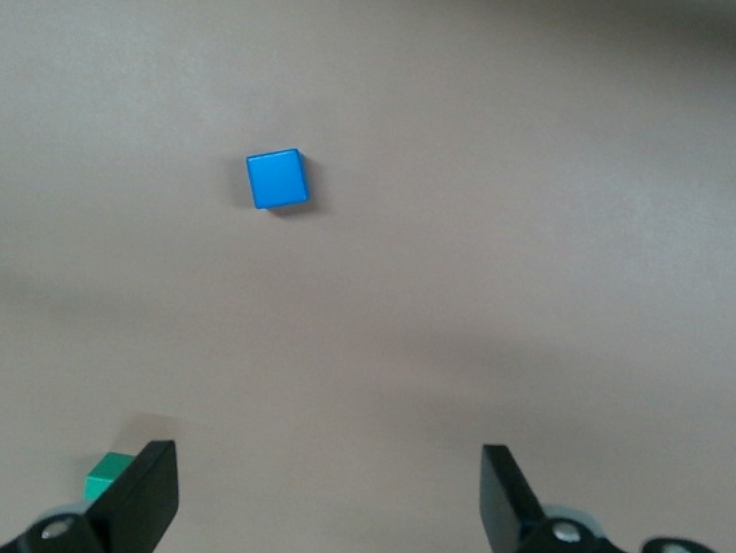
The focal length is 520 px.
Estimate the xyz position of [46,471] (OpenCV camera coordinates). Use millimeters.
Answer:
(-356, 216, 571)

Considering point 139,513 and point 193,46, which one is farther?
point 193,46

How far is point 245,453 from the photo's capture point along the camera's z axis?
57.8 centimetres

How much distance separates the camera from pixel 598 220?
55.4 centimetres

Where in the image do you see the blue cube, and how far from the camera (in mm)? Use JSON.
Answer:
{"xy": [277, 178], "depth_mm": 486}

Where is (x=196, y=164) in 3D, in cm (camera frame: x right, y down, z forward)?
(-17.6, -11.5, 52.7)

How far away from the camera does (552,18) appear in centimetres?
51.9

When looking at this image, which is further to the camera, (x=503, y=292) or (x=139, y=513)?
(x=503, y=292)

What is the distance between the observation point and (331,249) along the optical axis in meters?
0.546

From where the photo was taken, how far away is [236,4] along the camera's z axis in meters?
0.504

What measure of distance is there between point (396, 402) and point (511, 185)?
266 millimetres

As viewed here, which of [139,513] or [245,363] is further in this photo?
[245,363]

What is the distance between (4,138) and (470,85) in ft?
1.556

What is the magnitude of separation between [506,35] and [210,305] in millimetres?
415

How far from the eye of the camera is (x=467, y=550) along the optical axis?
61.0cm

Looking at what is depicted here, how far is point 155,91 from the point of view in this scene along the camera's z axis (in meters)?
0.514

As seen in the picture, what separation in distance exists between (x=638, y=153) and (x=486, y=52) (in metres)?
0.195

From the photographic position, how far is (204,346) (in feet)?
1.827
